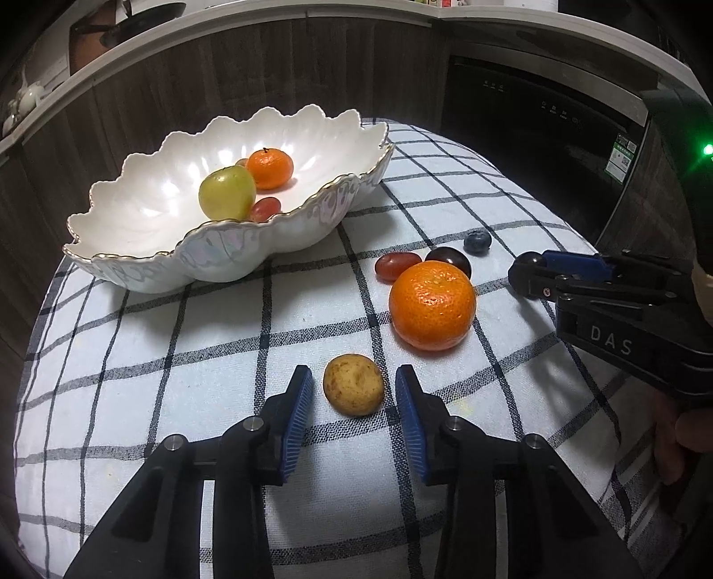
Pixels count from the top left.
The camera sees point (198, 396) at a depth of 118 mm.
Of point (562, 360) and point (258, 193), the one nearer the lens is point (562, 360).
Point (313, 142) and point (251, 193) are 122 mm apart.
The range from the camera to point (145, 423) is 104 mm.
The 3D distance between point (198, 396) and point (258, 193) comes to 186 mm.
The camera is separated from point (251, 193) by 185 mm.
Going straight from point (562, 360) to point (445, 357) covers 77 mm.
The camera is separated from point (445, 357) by 132 mm.
